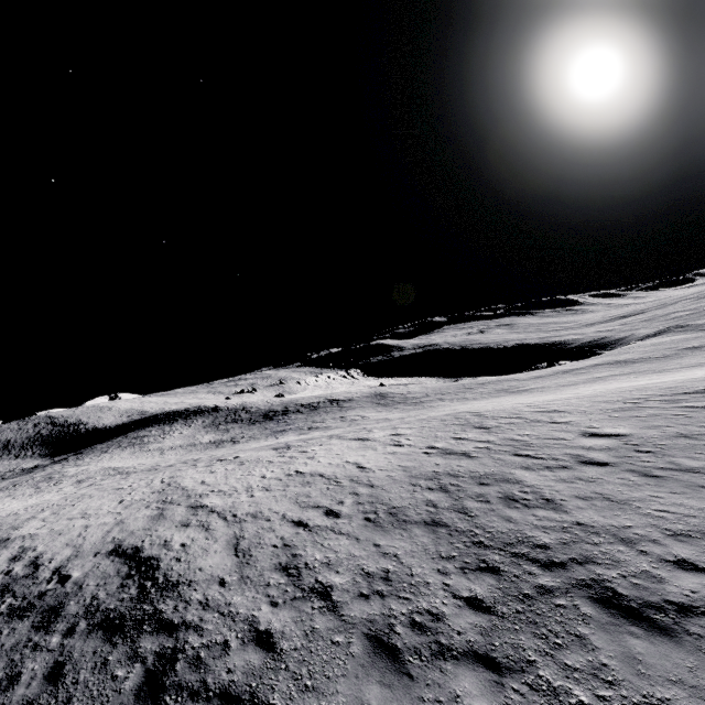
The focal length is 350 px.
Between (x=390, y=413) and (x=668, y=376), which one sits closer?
(x=668, y=376)

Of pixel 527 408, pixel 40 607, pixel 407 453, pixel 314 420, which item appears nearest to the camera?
pixel 40 607

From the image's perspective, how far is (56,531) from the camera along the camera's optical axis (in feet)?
43.6

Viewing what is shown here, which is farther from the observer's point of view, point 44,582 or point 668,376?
point 668,376

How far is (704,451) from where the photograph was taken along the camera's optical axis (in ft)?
36.6

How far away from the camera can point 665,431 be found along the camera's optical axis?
43.4 feet

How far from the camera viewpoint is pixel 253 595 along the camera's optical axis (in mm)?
8031

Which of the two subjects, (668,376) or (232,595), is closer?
(232,595)

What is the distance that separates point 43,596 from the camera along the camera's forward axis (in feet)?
30.3

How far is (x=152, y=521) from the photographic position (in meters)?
12.7

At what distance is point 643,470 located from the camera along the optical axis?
1060 cm

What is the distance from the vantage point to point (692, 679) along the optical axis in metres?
4.83

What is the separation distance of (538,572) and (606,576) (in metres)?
1.19

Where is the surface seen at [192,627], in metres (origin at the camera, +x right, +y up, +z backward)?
(-3.36, -5.76, -7.38)

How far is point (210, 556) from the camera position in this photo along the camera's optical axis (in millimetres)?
9844

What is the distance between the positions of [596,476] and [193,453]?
4900 cm

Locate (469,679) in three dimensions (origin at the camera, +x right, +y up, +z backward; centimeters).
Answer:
(179, -498, -538)

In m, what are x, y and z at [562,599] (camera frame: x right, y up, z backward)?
(3.87, -4.56, -6.50)

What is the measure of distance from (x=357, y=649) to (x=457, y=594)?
7.31 ft

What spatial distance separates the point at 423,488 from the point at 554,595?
5.47m

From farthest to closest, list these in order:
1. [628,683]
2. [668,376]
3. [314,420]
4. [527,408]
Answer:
[314,420] → [668,376] → [527,408] → [628,683]

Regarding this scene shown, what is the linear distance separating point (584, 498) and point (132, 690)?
10960mm

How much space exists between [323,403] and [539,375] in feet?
125
